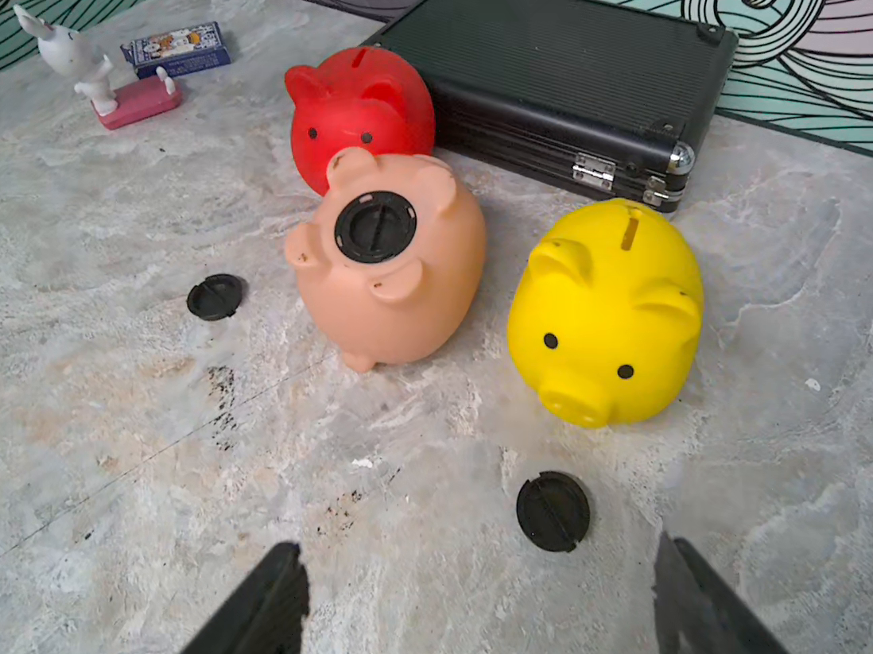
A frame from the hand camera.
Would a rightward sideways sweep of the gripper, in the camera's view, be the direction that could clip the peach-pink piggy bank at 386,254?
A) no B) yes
A)
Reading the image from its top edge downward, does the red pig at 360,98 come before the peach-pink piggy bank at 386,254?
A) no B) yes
B)
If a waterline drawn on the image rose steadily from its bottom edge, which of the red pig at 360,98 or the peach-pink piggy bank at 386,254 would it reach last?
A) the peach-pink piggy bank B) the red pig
B)
